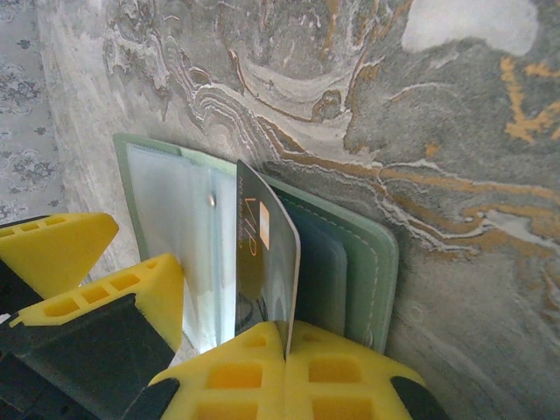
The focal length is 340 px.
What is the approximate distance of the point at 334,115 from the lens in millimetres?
79

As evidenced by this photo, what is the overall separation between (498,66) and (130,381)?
0.490 feet

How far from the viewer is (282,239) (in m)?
0.09

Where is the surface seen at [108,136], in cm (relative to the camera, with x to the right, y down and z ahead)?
(-12.4, -5.3, 24.4)

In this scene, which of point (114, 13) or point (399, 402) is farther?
point (114, 13)

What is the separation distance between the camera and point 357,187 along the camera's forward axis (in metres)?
0.08

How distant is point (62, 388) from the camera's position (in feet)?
0.38

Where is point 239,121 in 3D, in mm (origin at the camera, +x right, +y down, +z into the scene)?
(-14, -29, 110)

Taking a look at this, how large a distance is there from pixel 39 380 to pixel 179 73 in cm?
12.1

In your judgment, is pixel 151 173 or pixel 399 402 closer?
pixel 399 402

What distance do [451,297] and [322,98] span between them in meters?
0.05

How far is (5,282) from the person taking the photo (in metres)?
0.18

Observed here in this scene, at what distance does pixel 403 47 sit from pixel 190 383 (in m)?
0.07

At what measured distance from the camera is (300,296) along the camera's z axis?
0.10 meters

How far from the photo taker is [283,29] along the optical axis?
87 millimetres

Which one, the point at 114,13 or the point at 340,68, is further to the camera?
the point at 114,13

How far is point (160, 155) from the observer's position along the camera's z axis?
0.15 m
